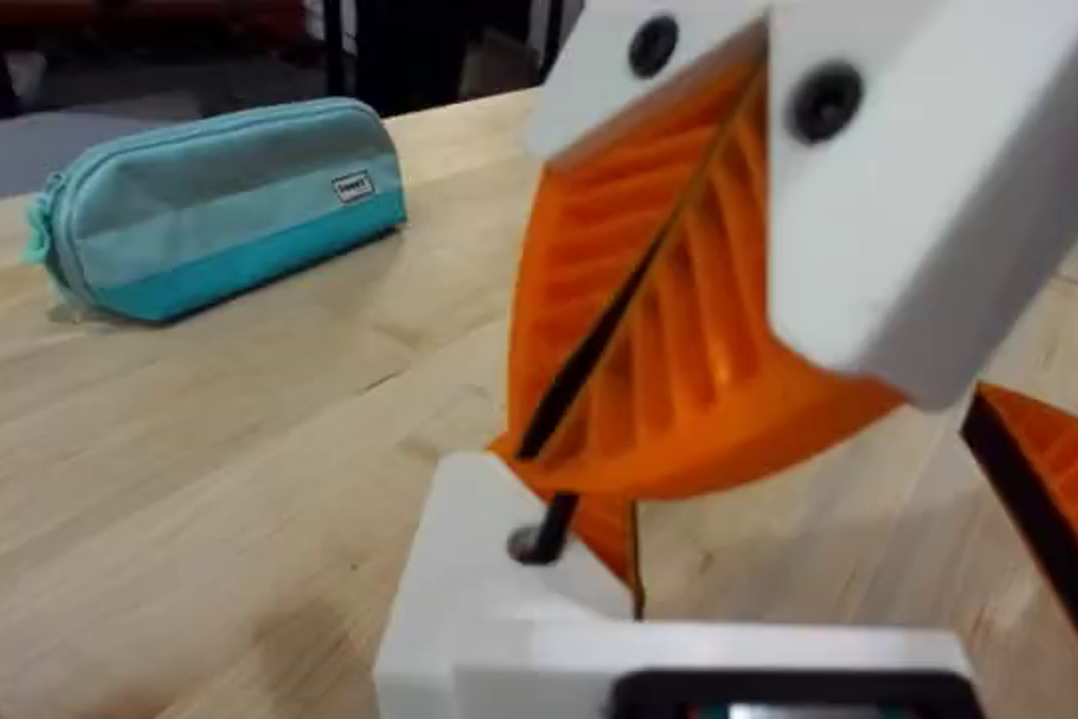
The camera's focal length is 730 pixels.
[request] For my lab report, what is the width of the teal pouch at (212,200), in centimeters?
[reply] I'd say 10.1cm.
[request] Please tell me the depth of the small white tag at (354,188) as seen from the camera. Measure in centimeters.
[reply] The depth is 49.3cm.
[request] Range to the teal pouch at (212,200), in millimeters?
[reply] Approximately 423mm.
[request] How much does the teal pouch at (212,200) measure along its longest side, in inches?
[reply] My estimate is 8.6in.
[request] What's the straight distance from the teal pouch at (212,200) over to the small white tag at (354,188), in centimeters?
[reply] About 9.3cm.
